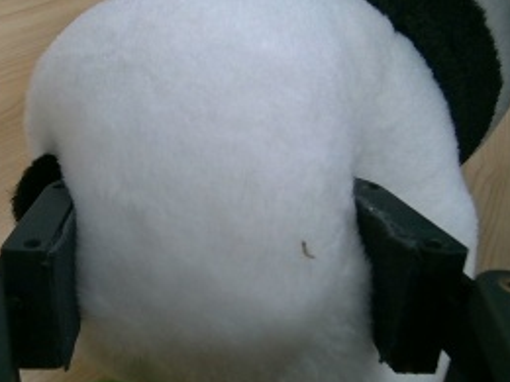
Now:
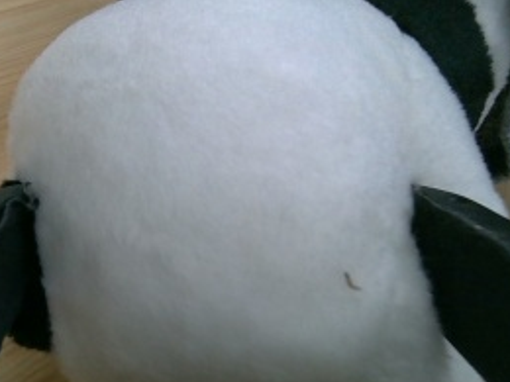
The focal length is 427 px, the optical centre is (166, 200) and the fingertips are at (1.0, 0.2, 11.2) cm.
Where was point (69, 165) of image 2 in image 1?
[66, 129]
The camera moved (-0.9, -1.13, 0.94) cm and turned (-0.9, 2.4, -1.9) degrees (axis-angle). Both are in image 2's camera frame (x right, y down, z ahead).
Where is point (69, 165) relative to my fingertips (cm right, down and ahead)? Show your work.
Same point in image 1: (66, 129)
Lens distortion: small
Without the rotation = (66, 129) rotated by (0.9, -2.4, 1.9) degrees = (49, 118)
Disparity in y = 118 - 165 = -47 px
Pixels from centre = 118 - 200 = -82 px
Depth = (focal length · move down - pixels from centre · move ahead) / disparity = (427 · (-1.13) - (-82) · 0.94) / (-47) = (-482.51 - (-77.08)) / (-47) = -405.43 / (-47) = 8.6 cm
Right of the camera = (x - centre x) · depth / focal length = (69 - 166) · 8.6 / 427 = -2.0 cm
Down from the camera = (y - centre y) · depth / focal length = (165 - 200) · 8.6 / 427 = -0.7 cm
Offset = (right, down, depth) - fingertips = (-2.0, -0.7, 8.6) - (1.0, 0.2, 11.2) = (-3.0, -0.9, -2.6) cm
Is that point where the fingertips would close? maybe
